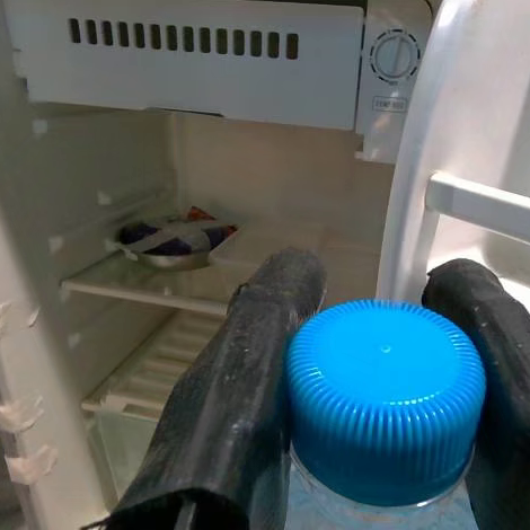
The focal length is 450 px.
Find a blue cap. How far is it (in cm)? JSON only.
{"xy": [383, 398], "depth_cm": 6.0}
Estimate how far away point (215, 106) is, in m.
0.390
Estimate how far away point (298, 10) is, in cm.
35.0
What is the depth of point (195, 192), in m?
0.702
